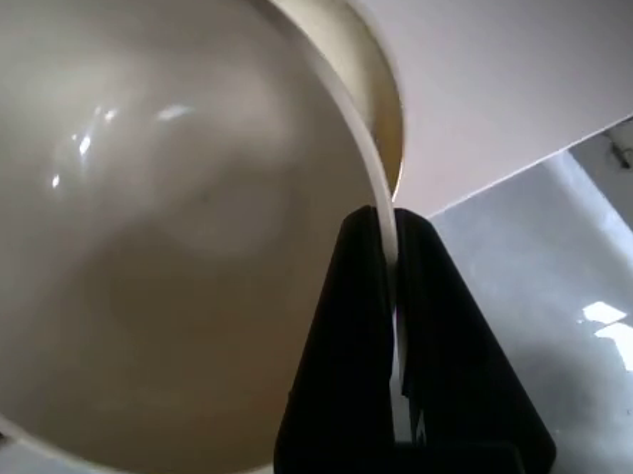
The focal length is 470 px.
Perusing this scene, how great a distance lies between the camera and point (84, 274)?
0.640 ft

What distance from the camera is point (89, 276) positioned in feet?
0.642

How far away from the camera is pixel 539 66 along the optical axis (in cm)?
18.7

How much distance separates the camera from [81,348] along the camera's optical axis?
0.605 feet

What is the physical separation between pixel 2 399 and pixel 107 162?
3.65 inches

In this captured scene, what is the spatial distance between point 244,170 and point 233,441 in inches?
4.00

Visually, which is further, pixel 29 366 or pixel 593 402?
pixel 593 402

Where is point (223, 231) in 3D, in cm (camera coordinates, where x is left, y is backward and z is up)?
(3.9, -20.1, 0.2)

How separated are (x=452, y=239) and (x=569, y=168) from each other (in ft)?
0.544

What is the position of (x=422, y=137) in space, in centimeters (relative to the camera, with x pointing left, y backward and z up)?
(-4.7, -20.3, 4.4)

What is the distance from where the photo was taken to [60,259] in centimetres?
19.3

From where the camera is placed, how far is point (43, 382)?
172mm

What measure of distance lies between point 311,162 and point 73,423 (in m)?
0.122

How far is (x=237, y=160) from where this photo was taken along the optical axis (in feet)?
0.632

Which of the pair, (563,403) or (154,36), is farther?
(563,403)

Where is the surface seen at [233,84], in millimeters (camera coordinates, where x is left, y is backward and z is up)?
(31, -177, 57)

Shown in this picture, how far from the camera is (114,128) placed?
0.194 metres

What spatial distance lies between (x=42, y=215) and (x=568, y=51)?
220mm

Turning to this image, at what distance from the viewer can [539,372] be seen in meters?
0.588

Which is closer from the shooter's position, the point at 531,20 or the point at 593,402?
the point at 531,20
